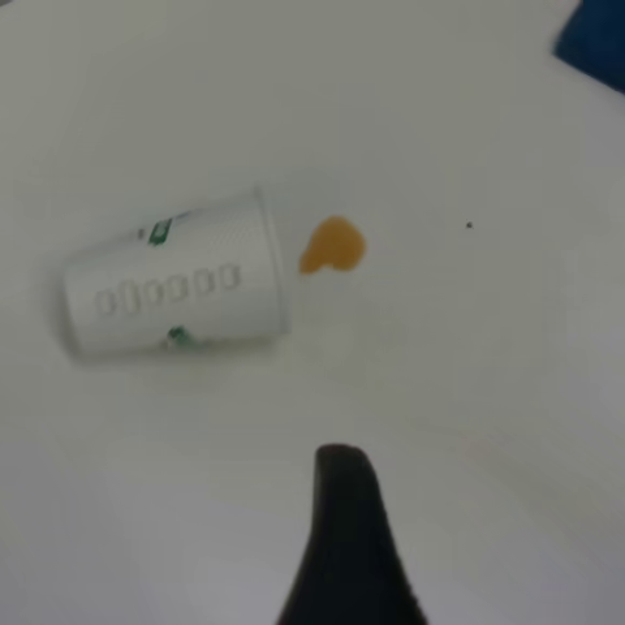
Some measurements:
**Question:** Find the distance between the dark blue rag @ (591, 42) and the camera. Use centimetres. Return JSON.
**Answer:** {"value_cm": 57.5}

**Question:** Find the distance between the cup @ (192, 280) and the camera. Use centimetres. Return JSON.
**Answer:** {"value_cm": 43.2}

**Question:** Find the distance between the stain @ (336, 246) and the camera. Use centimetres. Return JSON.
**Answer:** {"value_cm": 54.1}

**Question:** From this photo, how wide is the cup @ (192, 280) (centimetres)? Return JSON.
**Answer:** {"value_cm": 7.5}

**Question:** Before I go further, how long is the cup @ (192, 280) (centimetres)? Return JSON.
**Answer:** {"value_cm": 12.4}

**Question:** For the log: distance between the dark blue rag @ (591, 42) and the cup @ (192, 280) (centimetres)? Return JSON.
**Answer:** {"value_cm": 36.2}

